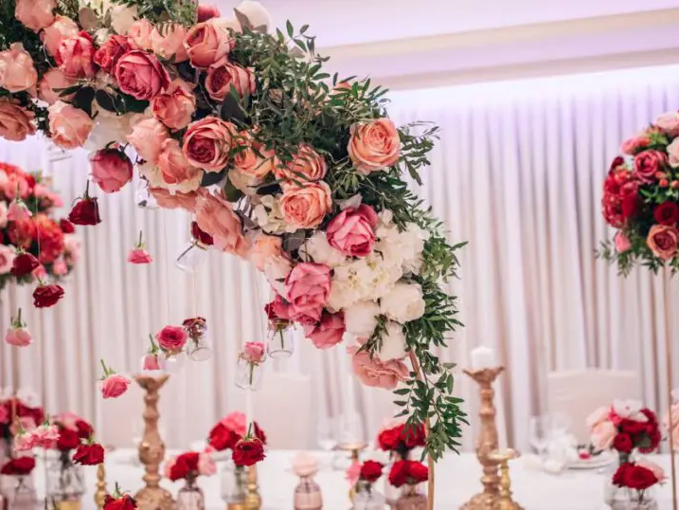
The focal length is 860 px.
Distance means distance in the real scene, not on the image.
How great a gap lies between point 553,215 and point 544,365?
98 centimetres

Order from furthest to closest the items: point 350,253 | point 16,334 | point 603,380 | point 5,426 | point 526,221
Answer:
point 526,221
point 603,380
point 5,426
point 16,334
point 350,253

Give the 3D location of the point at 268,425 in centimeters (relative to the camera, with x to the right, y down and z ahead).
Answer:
(-41, 99, 498)

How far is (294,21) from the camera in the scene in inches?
180

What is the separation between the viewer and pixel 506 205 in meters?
5.70

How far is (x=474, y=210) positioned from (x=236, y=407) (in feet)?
7.16

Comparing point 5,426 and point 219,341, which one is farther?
point 219,341

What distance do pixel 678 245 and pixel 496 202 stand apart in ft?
9.64

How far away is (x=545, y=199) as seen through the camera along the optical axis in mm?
5667

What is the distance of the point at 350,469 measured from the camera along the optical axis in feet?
9.15

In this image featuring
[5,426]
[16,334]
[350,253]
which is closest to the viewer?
[350,253]

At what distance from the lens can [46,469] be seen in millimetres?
3046

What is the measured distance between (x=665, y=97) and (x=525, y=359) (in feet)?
6.21

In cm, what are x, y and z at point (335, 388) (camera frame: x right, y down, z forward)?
(-3, 92, 593)

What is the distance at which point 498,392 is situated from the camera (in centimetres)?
570

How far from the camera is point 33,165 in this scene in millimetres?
6555

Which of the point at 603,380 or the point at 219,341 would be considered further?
the point at 219,341

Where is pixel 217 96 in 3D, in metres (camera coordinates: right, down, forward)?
(-0.23, -0.29, 1.59)

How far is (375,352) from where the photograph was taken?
162 cm

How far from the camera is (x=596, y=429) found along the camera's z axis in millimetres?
2942

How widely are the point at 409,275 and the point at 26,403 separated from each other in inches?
96.2

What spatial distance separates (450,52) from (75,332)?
11.4 ft

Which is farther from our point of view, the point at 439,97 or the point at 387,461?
the point at 439,97
